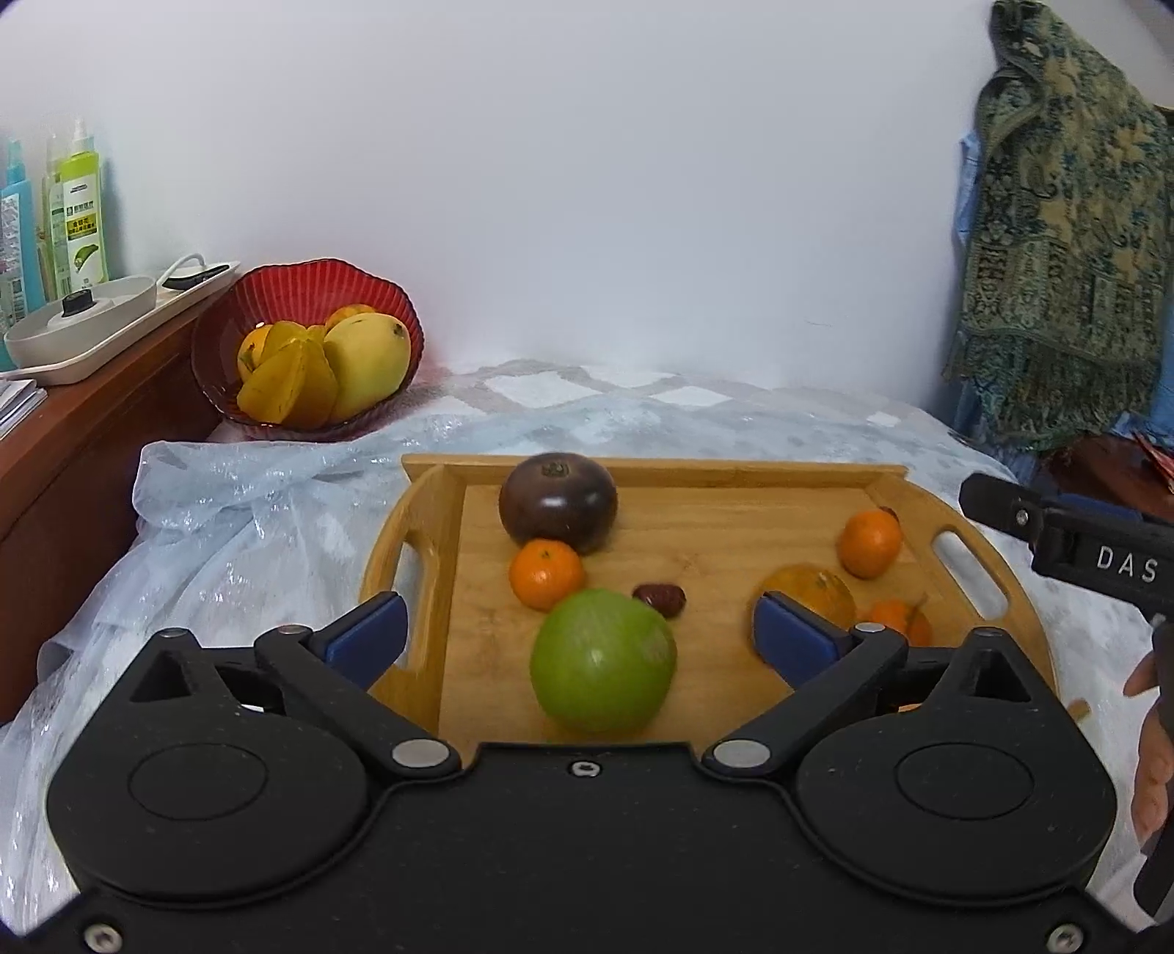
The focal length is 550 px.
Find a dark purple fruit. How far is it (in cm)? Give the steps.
Pixel: (558, 503)
Edges: (499, 492), (617, 509)
Apparent span = sqrt((617 - 499)^2 + (509 - 492)^2) = 119 px
Physical span: about 6.5 cm
Distance = focal length * physical span / apparent span = 550 * 6.5 / 119 = 30.0 cm
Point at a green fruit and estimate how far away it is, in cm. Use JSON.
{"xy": [602, 664], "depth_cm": 18.7}
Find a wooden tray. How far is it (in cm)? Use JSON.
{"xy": [433, 514], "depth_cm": 30.3}
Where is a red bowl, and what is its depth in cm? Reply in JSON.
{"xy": [308, 293], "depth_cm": 49.2}
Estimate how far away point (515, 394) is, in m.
0.527
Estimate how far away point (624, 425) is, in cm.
47.8
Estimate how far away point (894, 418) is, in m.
0.598
